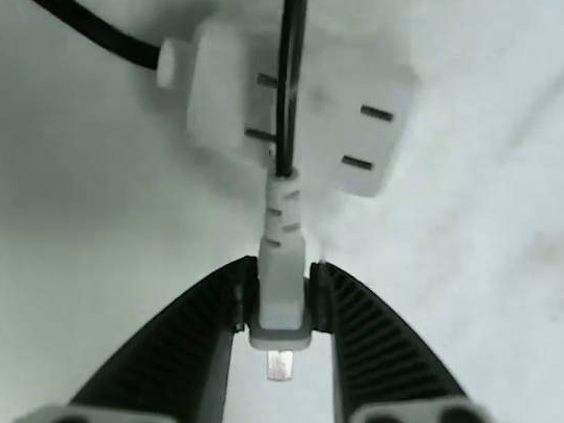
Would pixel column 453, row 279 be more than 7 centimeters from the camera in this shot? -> yes
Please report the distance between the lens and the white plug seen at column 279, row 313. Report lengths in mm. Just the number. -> 118
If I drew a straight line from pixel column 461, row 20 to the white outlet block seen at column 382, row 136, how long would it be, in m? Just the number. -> 0.035
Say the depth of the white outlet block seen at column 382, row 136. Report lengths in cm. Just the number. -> 11.0
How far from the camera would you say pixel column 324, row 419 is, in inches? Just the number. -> 7.3
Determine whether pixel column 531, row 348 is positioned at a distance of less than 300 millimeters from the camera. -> yes
